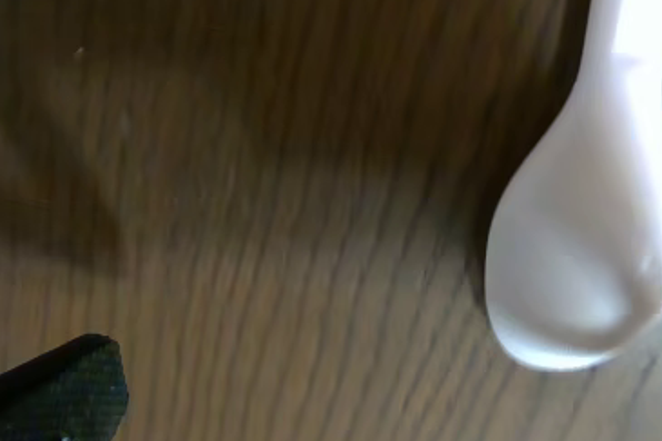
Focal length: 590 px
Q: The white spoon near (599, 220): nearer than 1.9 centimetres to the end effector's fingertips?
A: no
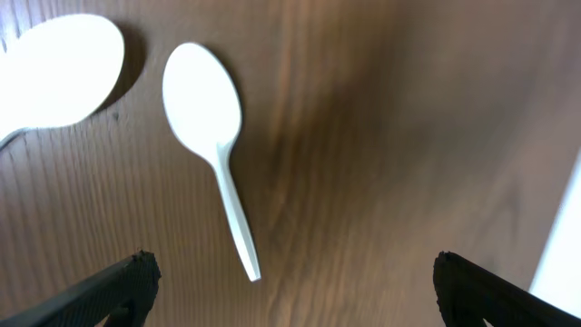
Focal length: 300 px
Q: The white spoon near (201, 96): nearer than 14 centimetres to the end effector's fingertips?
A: yes
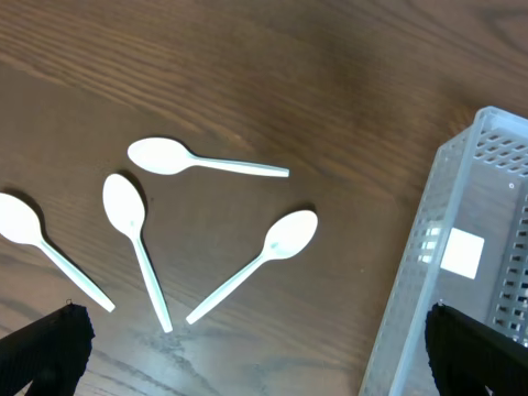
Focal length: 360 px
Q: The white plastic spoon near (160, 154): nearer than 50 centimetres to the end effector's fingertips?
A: yes
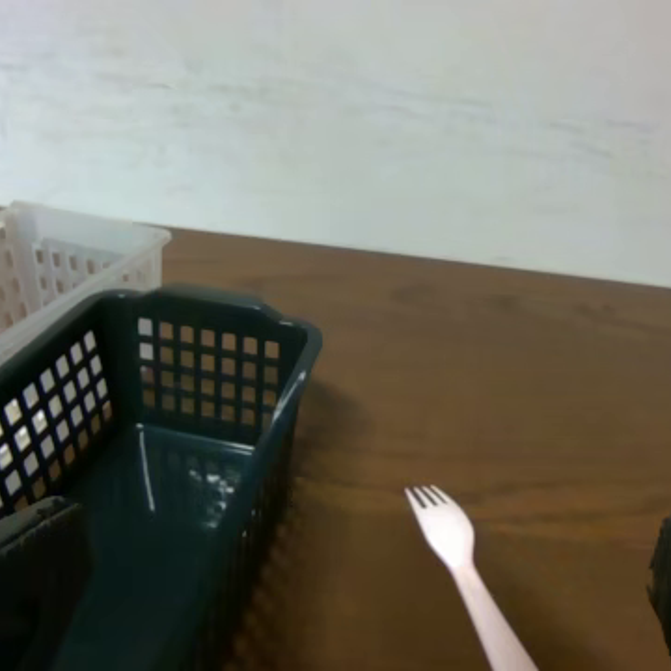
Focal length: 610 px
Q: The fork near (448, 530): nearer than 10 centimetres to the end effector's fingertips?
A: no
